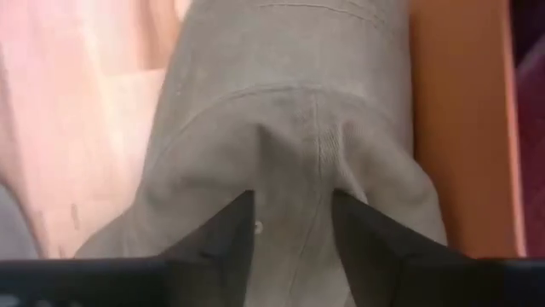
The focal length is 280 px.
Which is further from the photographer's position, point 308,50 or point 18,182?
point 18,182

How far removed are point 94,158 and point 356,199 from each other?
0.458ft

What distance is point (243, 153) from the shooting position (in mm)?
106

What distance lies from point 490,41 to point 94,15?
0.191 meters

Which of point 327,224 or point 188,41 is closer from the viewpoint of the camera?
point 327,224

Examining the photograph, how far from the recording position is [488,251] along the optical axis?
0.404ft

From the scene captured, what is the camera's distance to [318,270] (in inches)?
4.46

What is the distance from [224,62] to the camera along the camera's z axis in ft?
0.391

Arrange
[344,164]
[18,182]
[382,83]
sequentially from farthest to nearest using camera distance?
[18,182]
[382,83]
[344,164]

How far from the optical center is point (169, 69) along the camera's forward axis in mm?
148

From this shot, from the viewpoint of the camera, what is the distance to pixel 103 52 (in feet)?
0.499

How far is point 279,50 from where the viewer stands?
11.3 centimetres

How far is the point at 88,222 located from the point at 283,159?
0.397 feet

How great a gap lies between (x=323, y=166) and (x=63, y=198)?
0.142m

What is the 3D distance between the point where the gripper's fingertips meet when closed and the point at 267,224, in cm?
1.5

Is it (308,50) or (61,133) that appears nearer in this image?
(308,50)

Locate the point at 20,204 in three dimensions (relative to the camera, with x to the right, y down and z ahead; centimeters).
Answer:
(-13.4, 2.6, 14.7)

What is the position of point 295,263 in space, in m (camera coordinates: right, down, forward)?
(0.010, 0.044, 0.113)

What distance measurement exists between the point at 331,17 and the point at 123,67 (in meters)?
0.114

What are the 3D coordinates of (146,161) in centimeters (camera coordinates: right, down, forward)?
(-6.6, 0.3, 14.8)

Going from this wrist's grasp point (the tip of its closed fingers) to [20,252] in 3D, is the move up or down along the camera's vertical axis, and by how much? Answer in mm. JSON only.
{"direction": "down", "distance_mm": 32}

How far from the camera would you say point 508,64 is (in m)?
0.100

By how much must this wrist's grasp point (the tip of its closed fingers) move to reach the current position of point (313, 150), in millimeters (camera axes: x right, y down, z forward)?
(5, -20, -8)

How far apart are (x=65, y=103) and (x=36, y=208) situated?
5.9 cm

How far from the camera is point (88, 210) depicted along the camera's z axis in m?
0.151

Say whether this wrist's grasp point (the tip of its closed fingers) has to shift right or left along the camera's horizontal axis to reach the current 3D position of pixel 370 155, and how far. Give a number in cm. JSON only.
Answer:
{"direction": "right", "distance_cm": 2.8}

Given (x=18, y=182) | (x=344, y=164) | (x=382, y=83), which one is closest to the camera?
(x=344, y=164)
